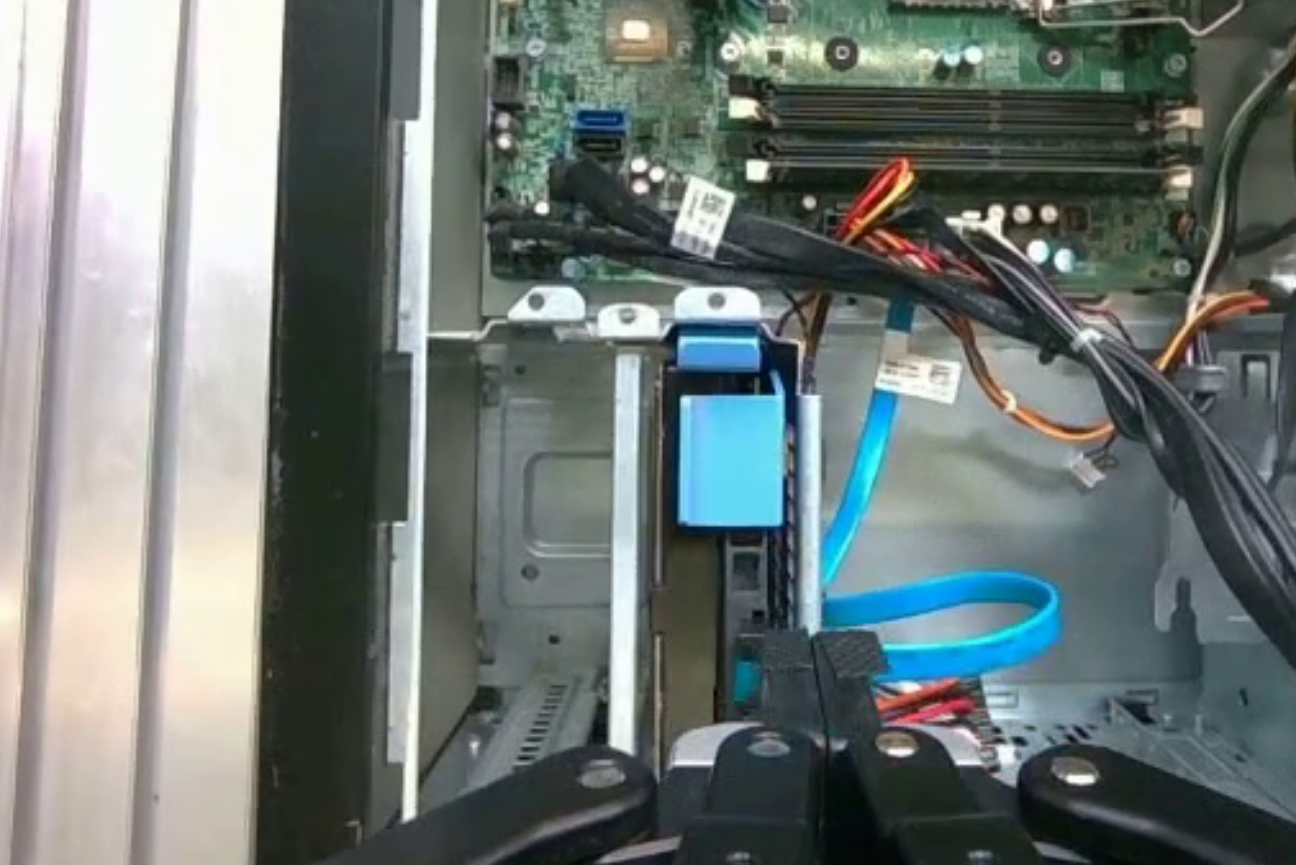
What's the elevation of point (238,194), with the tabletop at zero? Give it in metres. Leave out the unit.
0.000
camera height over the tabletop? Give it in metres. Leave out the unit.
0.363
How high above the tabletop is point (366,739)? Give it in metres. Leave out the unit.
0.172
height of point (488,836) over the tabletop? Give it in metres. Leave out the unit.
0.264
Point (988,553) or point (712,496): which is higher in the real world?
point (712,496)
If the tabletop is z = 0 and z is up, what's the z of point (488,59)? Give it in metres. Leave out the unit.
0.020
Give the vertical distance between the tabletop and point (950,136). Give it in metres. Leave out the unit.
0.021
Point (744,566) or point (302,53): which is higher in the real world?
point (302,53)
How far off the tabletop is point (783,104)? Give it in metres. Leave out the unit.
0.024
